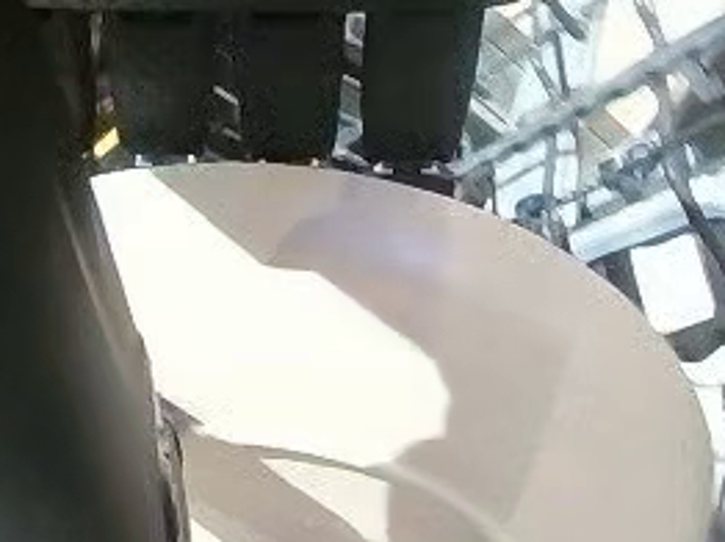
**How far does the point at <380, 449> lie from the point of view of this shot?**
12.6 cm

**Quick one: depth of the point at <618, 333>?**
12.3 cm

**Compute the depth of the point at <419, 485> in camera coordinates.**
13.1 cm

**Compare the point at <53, 479> with the point at <416, 20>: which one is closer to the camera?**
the point at <53, 479>

**Measure how far the point at <419, 485> and the point at <203, 95> are from each other.**
6.8 cm

**what depth is the point at <73, 430> at**
6.0 cm

